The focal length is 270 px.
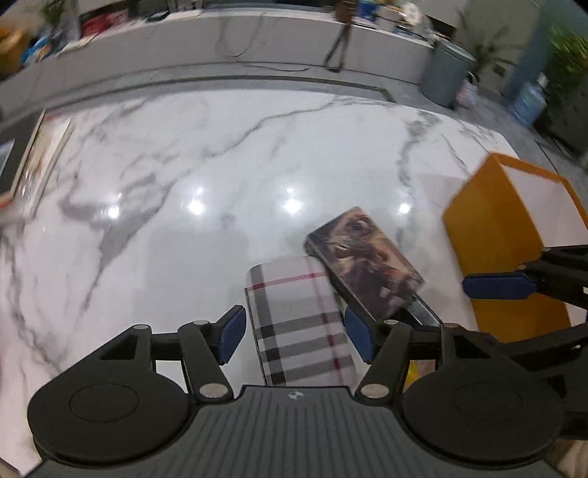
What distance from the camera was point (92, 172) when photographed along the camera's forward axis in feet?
0.865

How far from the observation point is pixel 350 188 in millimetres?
293

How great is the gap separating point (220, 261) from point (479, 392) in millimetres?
212

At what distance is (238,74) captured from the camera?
1.197 m

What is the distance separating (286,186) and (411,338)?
0.720ft

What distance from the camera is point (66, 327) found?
0.173m

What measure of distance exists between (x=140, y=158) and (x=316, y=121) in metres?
0.235

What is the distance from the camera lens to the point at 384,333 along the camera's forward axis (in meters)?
0.102

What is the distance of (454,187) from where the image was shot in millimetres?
325

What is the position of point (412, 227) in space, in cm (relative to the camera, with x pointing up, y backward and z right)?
(2.0, -27.7, 12.3)

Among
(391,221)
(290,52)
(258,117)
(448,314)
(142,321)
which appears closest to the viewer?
(142,321)

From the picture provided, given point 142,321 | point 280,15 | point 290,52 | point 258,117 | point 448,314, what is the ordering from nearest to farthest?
1. point 142,321
2. point 448,314
3. point 258,117
4. point 280,15
5. point 290,52

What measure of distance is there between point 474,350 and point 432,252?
20.9 cm

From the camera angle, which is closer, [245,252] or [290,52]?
[245,252]

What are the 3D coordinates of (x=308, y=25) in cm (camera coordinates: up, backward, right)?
(115.2, -110.4, 6.0)

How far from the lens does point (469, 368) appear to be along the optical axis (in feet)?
0.198

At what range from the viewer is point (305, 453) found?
0.133ft

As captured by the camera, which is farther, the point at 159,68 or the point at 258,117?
the point at 159,68

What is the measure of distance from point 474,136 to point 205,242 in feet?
1.671

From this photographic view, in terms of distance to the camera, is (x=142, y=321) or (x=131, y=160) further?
(x=131, y=160)

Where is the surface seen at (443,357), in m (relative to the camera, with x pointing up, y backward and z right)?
(-0.035, -0.071, 0.045)

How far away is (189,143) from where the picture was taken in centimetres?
30.3

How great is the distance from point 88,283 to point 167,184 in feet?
0.430
